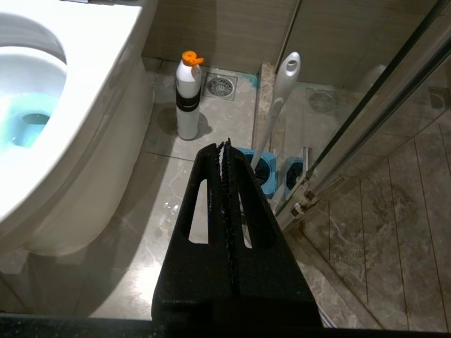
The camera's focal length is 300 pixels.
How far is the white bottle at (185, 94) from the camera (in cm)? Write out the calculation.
Real size ≈ 5.7 cm
Endpoints: (176, 94), (200, 96)
Apparent size = √((200 − 176)² + (96 − 94)²) = 24 px
Depth = focal length × real size ÷ apparent size = 300 × 5.7 ÷ 24 = 71.2 cm
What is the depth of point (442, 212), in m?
0.768
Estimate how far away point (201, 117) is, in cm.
90.5
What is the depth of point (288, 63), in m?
0.394
